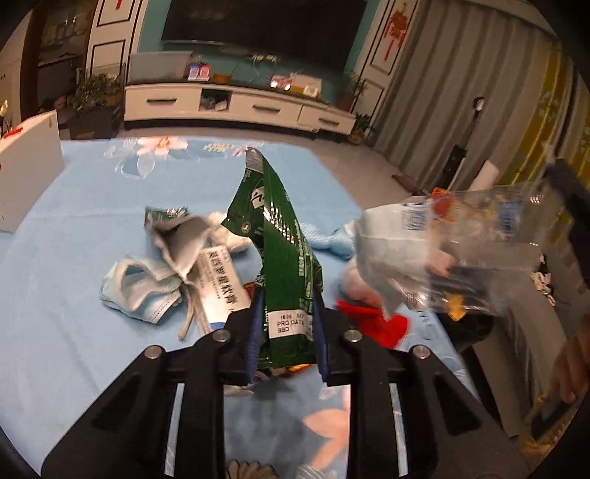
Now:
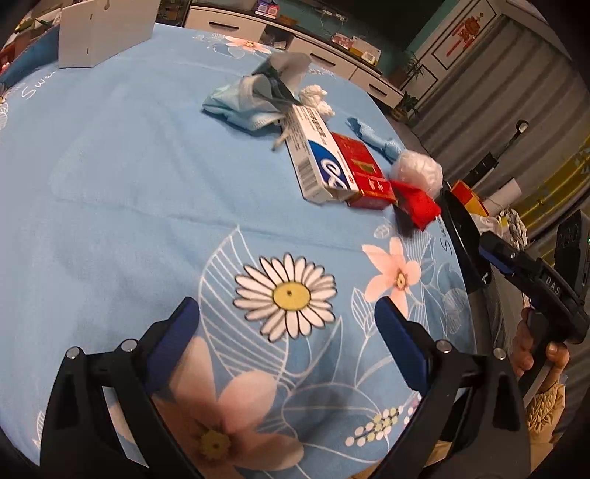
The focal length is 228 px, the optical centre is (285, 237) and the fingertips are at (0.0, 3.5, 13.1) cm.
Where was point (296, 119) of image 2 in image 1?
[196, 288]
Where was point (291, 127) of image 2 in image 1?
[195, 300]
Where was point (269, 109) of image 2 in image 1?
[162, 291]
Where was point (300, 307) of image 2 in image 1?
out of view
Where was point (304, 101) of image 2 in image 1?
[210, 242]
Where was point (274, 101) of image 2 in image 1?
[162, 281]
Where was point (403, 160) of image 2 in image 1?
[352, 273]
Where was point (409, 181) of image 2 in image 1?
[364, 298]
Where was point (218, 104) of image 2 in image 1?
[109, 300]
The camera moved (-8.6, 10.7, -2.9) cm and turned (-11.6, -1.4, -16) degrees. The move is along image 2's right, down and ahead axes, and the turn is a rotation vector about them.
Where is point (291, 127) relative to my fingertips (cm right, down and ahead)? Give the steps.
Match in image 1: (195, 300)
Lens distortion: too large to triangulate
Estimated depth ~ 21.3 cm
Right of the camera ~ 0.6 cm
Down from the camera ~ -11.2 cm
From the fingertips = (right, down, depth) - fingertips = (0.6, -11.2, 21.3) - (0.0, 3.5, 13.1) = (0.6, -14.7, 8.2) cm
Between the fingers? no
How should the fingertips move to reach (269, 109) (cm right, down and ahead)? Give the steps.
Match in image 1: (162, 291)
Lens distortion: too large to triangulate
Estimated depth ~ 19.1 cm
Right of the camera ~ -1.5 cm
Down from the camera ~ -12.2 cm
From the fingertips = (right, down, depth) - fingertips = (-1.5, -12.2, 19.1) - (0.0, 3.5, 13.1) = (-1.5, -15.7, 6.0) cm
Between the fingers? no
